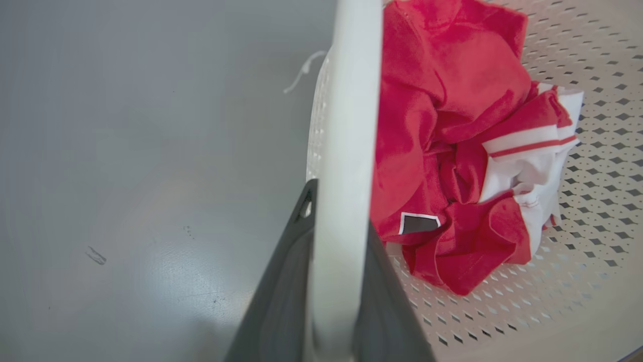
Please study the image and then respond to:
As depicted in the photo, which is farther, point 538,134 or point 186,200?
point 186,200

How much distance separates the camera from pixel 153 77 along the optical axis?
0.544 ft

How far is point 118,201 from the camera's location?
0.557 feet

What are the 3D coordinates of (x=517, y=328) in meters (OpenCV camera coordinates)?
(0.134, 0.106, 0.159)

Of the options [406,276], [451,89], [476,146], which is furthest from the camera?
[406,276]

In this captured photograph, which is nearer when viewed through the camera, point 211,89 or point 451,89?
point 451,89

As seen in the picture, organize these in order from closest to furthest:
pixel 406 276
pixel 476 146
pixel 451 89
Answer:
pixel 451 89
pixel 476 146
pixel 406 276

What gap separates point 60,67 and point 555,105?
0.310 meters

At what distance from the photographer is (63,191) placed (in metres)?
0.158

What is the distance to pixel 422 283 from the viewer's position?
18.8 centimetres

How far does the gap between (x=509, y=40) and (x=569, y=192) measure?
0.506ft

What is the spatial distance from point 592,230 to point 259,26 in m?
0.317

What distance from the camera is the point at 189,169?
181 millimetres

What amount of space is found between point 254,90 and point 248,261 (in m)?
0.139

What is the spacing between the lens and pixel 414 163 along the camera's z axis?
0.145 meters

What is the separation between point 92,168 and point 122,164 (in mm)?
19

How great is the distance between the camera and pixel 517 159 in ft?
0.512

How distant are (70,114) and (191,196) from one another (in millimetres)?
93

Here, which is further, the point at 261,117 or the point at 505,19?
the point at 261,117

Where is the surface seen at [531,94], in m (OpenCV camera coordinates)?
(0.132, -0.049, 0.149)

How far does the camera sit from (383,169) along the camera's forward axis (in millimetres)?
136

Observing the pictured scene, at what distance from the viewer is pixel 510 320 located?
164 millimetres

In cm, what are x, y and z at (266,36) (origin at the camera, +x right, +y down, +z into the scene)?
(-4.1, -10.3, 18.4)
